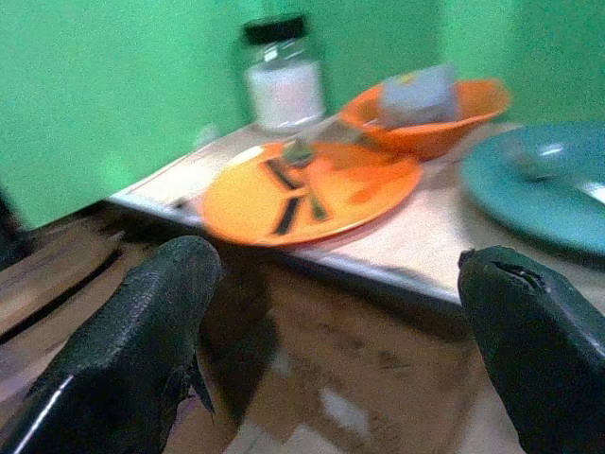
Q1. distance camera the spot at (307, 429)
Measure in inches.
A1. 33.1 inches or so.

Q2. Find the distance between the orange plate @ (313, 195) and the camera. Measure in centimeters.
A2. Its depth is about 37.9 centimeters.

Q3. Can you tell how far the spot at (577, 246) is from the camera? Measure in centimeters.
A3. Close to 25.2 centimeters.

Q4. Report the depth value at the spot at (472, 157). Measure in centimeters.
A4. Roughly 34.5 centimeters from the viewpoint.

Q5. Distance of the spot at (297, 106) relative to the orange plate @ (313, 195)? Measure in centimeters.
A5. roughly 20.9 centimeters

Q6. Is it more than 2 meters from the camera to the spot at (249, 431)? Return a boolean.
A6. False

